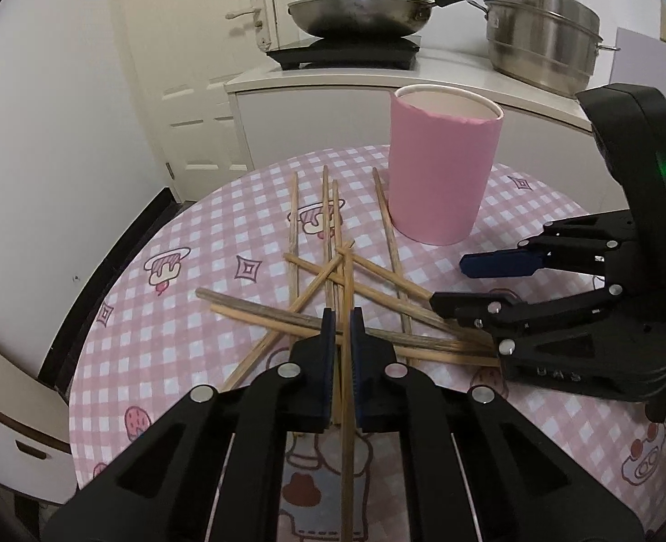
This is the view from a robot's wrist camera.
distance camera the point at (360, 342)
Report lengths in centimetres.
9.8
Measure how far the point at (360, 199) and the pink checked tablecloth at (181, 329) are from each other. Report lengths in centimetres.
19.4
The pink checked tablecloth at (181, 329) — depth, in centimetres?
18.7
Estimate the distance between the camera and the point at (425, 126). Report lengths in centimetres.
14.6
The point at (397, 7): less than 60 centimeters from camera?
yes
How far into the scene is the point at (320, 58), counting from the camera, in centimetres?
38.8
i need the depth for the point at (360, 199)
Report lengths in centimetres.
26.0
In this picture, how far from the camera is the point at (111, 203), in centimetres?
109.7
